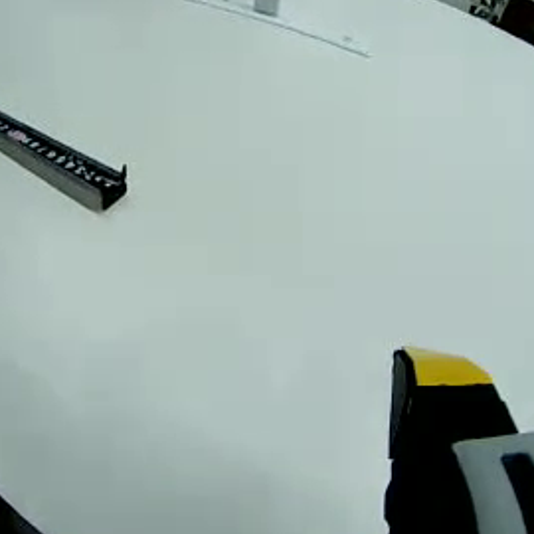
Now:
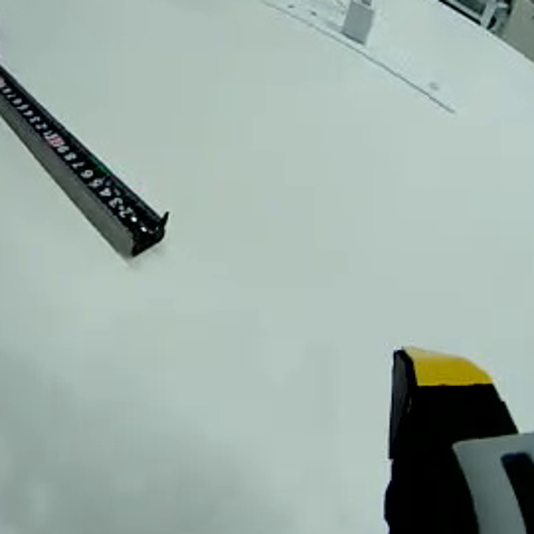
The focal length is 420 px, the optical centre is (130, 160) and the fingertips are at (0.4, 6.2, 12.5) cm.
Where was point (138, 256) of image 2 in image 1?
[108, 210]
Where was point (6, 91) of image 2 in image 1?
out of view
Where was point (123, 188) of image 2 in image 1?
[84, 158]
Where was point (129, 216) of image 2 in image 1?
[94, 178]
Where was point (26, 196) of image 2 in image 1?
out of view
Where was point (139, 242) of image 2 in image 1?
[107, 196]
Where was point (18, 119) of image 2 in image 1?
out of view
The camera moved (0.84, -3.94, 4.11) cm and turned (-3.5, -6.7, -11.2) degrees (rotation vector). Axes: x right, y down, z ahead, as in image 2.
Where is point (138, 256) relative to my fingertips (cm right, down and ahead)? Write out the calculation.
Same point in image 1: (108, 210)
Lens distortion: small
Corrected for the turn = (108, 210) rotated by (3.5, 6.7, 11.2) degrees = (150, 184)
Disparity in y = 184 − 256 = -72 px
Pixels from centre = 184 − 160 = 24 px
Depth = (focal length × move down − pixels from centre × move ahead) ÷ disparity = (420 × (-3.94) − 24 × 4.11) ÷ (-72) = (-1654.8 − 98.64) ÷ (-72) = -1753.44 ÷ (-72) = 24.4 cm
Right of the camera ≈ 0.5 cm
Down from the camera ≈ 5.7 cm
From the fingertips = (right, down, depth) − fingertips = (0.5, 5.7, 24.4) − (0.4, 6.2, 12.5) = (0.1, -0.5, 11.9) cm
Between the fingers? no
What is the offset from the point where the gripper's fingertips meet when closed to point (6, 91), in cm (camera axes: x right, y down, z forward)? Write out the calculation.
Same point in image 1: out of view, so can't triangulate
Depth ≈ 33.5 cm
Right of the camera ≈ -10.2 cm
Down from the camera ≈ -5.7 cm
From the fingertips = (right, down, depth) − fingertips = (-10.2, -5.7, 33.5) − (0.4, 6.2, 12.5) = (-10.6, -11.9, 21.0) cm
Between the fingers? no
